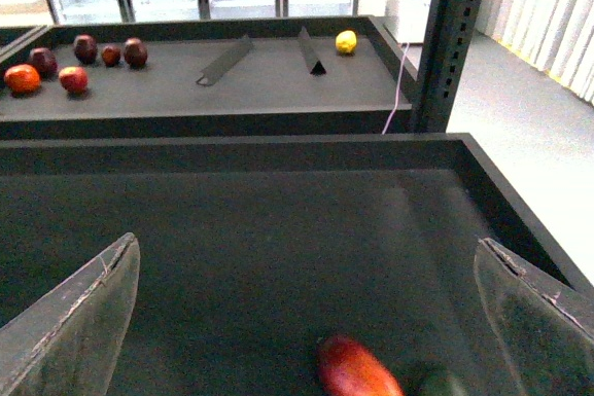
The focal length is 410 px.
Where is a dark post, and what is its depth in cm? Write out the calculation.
Location: (458, 11)
Edge pixels: (431, 12), (475, 23)
Apparent size = sqrt((475 - 431)^2 + (23 - 12)^2) = 45 px
Actual size ≈ 7.5 cm
Distance = focal length * actual size / apparent size = 410 * 7.5 / 45 = 68.3 cm
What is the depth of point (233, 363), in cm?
48.1
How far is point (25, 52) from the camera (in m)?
1.307
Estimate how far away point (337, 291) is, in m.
0.571
